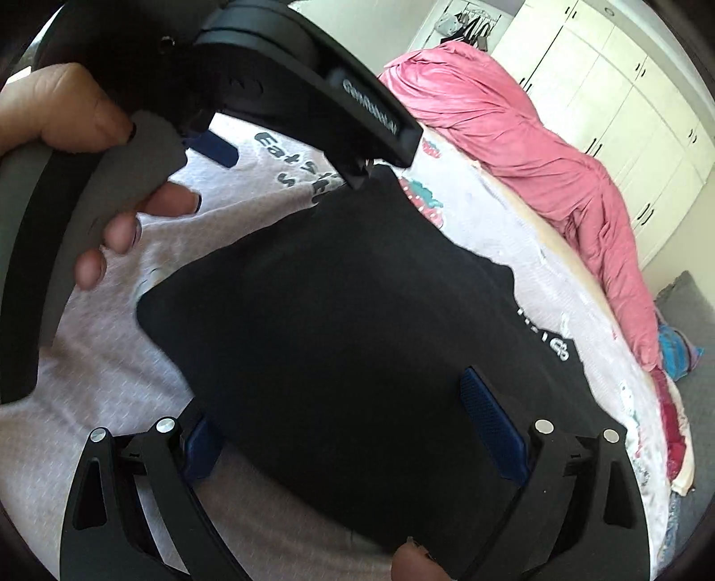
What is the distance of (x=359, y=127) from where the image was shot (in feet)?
0.238

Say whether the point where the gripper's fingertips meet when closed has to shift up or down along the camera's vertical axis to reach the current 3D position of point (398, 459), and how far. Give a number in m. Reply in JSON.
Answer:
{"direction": "down", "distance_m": 0.031}

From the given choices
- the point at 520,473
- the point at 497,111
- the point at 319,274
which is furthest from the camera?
the point at 497,111

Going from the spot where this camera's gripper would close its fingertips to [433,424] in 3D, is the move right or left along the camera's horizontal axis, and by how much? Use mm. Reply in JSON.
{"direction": "right", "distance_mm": 34}

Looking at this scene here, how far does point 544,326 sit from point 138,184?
1.107 ft

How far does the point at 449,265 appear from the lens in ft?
0.601

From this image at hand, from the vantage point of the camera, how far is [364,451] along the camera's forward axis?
0.308ft

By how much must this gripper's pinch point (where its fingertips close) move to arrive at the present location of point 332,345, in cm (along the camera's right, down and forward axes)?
(-1.1, -1.5, -1.6)

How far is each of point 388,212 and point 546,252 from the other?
469 millimetres

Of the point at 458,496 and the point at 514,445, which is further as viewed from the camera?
the point at 458,496

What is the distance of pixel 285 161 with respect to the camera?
212 mm

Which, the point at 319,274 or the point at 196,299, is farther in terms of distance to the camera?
the point at 319,274

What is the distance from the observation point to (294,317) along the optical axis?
11.3 cm

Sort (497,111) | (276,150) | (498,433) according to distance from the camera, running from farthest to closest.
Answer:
(497,111)
(276,150)
(498,433)

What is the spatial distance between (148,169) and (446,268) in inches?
6.92

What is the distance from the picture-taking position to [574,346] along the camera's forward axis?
232mm

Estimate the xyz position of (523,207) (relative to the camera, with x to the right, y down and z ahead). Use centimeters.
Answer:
(53.4, -27.5, 72.6)

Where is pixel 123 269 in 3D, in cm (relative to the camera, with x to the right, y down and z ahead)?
(-11.1, -1.1, 9.5)

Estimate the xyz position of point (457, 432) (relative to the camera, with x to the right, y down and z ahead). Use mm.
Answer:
(48, 65, 111)

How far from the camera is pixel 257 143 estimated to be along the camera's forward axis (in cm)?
21.2

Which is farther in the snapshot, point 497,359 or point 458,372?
point 497,359

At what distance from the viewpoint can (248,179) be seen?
179 millimetres

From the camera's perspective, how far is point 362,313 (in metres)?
0.128

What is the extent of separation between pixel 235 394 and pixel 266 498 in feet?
0.135

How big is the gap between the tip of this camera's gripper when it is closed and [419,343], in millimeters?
33

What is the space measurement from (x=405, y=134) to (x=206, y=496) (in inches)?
5.71

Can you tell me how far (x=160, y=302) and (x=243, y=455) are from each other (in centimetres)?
6.9
